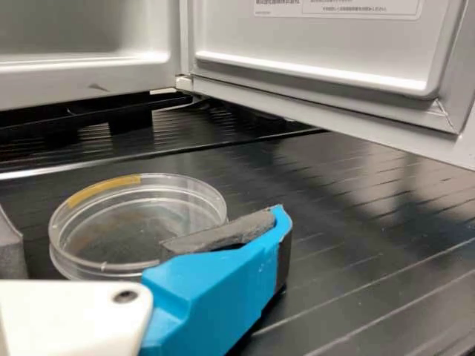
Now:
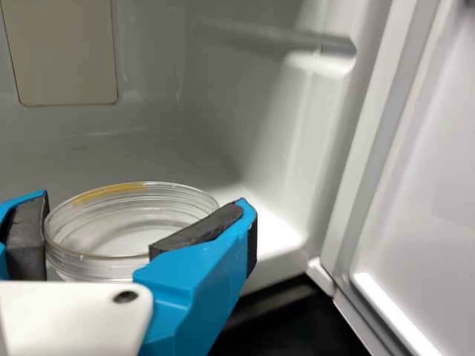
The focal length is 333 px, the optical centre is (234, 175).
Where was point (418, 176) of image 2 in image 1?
out of view
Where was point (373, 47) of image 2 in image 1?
out of view
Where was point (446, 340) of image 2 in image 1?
[237, 46]
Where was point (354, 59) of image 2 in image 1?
out of view
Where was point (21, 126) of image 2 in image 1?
out of view
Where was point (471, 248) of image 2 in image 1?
out of view
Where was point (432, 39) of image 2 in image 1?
out of view
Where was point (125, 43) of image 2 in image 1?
out of view
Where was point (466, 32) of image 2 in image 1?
out of view
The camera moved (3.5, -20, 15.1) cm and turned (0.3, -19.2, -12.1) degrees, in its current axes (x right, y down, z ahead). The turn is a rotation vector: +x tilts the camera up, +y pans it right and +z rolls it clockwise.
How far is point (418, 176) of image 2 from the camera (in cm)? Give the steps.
In image 1: out of view, so can't triangulate
Depth by eye: about 18.2 cm
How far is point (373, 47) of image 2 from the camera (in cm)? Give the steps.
In image 1: out of view, so can't triangulate
Depth by eye: about 19.7 cm
